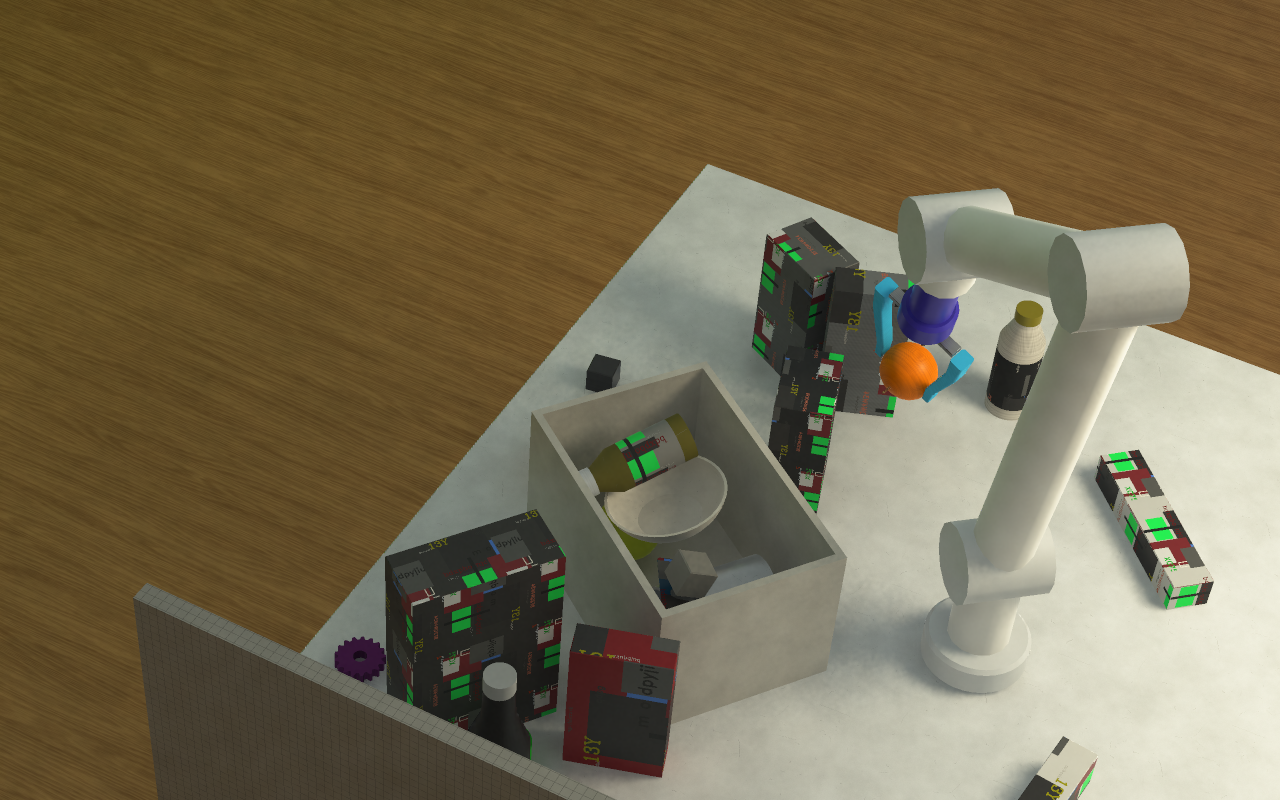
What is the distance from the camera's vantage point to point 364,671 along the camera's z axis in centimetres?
235.8

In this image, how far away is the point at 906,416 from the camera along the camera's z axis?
8.822 feet

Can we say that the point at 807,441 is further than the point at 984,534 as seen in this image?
Yes

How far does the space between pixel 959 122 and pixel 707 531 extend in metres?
1.990

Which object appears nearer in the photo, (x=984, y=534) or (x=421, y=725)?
(x=421, y=725)

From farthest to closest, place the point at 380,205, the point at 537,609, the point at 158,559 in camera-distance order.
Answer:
the point at 380,205 > the point at 158,559 > the point at 537,609

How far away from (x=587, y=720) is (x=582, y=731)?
0.018 m

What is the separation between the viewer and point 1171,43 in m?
4.574

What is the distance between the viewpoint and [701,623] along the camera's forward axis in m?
2.257

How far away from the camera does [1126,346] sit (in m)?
2.021

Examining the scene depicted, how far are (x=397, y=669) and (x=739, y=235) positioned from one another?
86.9 cm

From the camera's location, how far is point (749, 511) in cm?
246.2

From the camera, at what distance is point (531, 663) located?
2278mm

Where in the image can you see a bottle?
(641, 457)

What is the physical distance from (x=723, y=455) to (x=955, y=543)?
0.289 metres

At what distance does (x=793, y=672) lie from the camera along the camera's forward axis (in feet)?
7.828

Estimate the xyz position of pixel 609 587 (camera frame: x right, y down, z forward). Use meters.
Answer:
(-0.030, 0.184, 2.336)

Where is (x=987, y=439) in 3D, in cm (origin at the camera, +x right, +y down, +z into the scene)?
(39.1, 4.4, 267.1)
